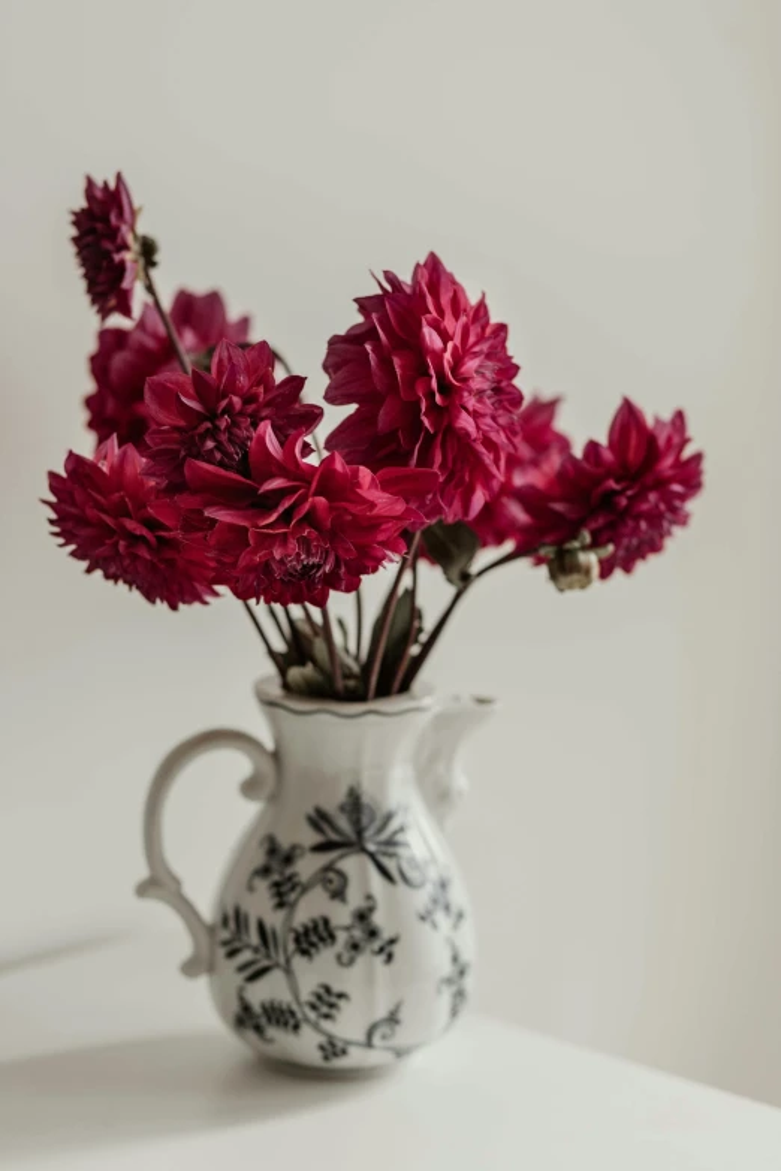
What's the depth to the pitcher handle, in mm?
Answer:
The camera is 1023 mm from the pitcher handle.
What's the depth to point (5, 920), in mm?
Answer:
The camera is 1115 mm from point (5, 920).
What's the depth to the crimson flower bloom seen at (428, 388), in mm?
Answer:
The camera is 844 mm from the crimson flower bloom seen at (428, 388).
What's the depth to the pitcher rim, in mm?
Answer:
The camera is 970 mm from the pitcher rim.
